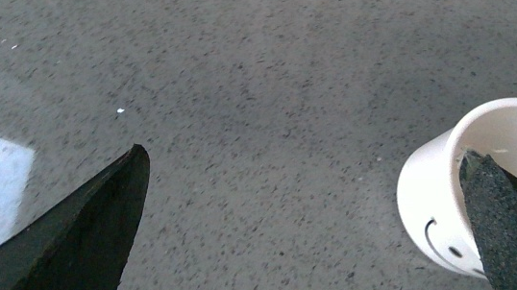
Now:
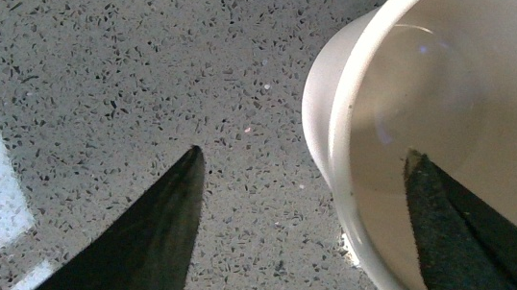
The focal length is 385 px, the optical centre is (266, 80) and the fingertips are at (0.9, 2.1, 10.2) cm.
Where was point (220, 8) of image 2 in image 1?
[367, 106]
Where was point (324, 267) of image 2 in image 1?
out of view
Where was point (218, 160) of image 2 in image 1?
[336, 188]
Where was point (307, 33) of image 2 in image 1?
[412, 139]
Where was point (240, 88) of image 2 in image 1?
[364, 153]
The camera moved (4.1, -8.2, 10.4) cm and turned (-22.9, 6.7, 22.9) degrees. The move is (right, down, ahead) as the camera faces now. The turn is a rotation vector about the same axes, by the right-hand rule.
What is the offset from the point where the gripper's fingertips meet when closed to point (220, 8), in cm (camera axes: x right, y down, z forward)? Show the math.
In image 1: (367, 106)
Lens distortion: small
Without the rotation = (367, 106) rotated by (22.9, -6.7, -22.9) degrees = (297, -83)
Shift in y = -83 - 8 = -91 px
Pixels from centre = -83 - 80 = -163 px
Depth = (focal length * move down - pixels from centre * move ahead) / shift = (385 * (-8.2) - (-163) * 10.4) / (-91) = (-3157 - (-1695.2)) / (-91) = -1461.8 / (-91) = 16.1 cm
Right of the camera = (x - centre x) * depth / focal length = (220 - 266) * 16.1 / 385 = -1.9 cm
Down from the camera = (y - centre y) * depth / focal length = (8 - 80) * 16.1 / 385 = -3.0 cm
From the fingertips = (right, down, depth) - fingertips = (-1.9, -3.0, 16.1) - (0.9, 2.1, 10.2) = (-2.8, -5.1, 5.9) cm
Would closing now pinch that exact spot? no
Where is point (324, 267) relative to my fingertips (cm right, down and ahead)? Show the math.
In image 1: out of view, so can't triangulate
Depth by eye ≈ 16.4 cm
Right of the camera = (x - centre x) * depth / focal length = (324 - 266) * 16.4 / 385 = 2.5 cm
Down from the camera = (y - centre y) * depth / focal length = (267 - 80) * 16.4 / 385 = 8.0 cm
From the fingertips = (right, down, depth) - fingertips = (2.5, 8.0, 16.4) - (0.9, 2.1, 10.2) = (1.6, 5.9, 6.2) cm
Would closing now pinch that exact spot? no
